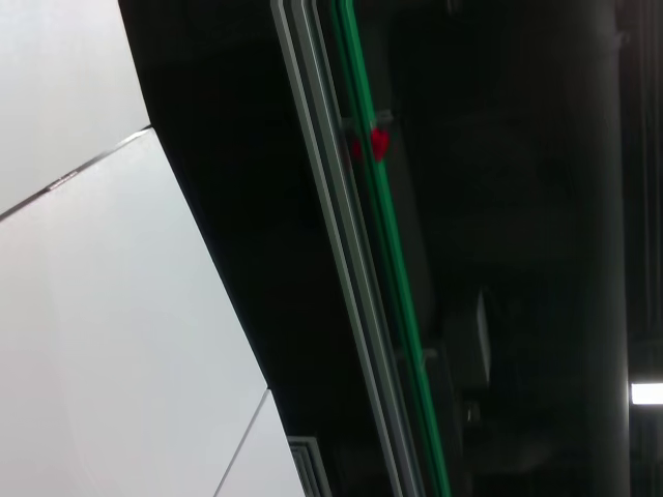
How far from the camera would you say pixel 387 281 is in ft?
7.374

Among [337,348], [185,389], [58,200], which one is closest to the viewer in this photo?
[58,200]

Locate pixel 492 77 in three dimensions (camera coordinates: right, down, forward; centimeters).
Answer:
(56.8, -59.6, 215.5)

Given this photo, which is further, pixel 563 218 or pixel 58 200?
pixel 563 218

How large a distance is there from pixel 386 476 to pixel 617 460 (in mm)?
975

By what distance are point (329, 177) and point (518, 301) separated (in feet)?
3.191

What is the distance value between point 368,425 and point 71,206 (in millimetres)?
2179

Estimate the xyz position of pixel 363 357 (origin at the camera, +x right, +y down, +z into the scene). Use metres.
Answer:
(0.136, 0.380, 2.267)

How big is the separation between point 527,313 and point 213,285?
6.456 ft

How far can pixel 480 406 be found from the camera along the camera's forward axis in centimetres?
274.8

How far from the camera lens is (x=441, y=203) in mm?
2386

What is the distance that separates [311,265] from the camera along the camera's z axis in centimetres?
237.0

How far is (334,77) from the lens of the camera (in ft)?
6.574

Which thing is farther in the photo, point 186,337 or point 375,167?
point 375,167

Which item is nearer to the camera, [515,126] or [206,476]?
[206,476]

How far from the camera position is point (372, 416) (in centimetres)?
250.2

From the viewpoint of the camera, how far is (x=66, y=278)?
572mm

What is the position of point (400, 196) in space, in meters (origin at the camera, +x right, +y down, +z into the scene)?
(0.287, -0.215, 2.404)

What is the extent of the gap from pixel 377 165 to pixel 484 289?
770mm

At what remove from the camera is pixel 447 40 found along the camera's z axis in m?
2.145

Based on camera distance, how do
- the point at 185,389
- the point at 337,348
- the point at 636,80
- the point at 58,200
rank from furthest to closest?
the point at 337,348, the point at 636,80, the point at 185,389, the point at 58,200

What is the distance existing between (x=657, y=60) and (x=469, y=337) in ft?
3.892

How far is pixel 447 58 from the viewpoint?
85.36 inches
